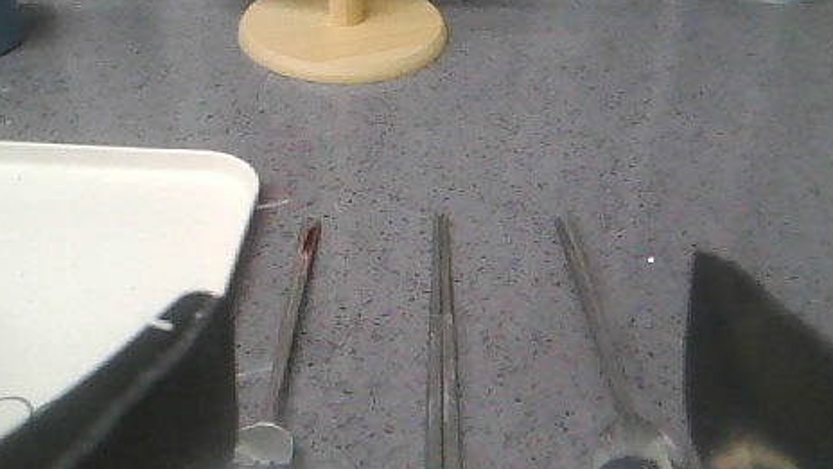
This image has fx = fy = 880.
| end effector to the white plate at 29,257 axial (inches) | 10.5 |
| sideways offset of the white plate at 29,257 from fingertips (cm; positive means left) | 20.2 |
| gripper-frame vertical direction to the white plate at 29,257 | down |
